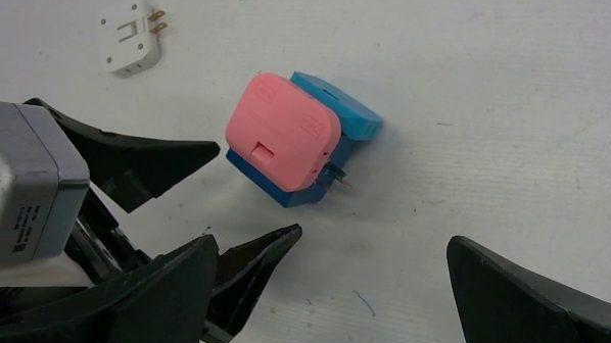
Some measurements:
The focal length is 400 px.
Q1. Against the pink block located at (280, 128), is the white adapter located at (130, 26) positioned right or left in this shot?
A1. left

Q2. To reach the white adapter, which is stationary, would the pink block located at (280, 128) move closer to the camera or farther from the camera?
A2. farther

Q3. In the image, should the pink block located at (280, 128) move up or down to reach the white adapter?
A3. up

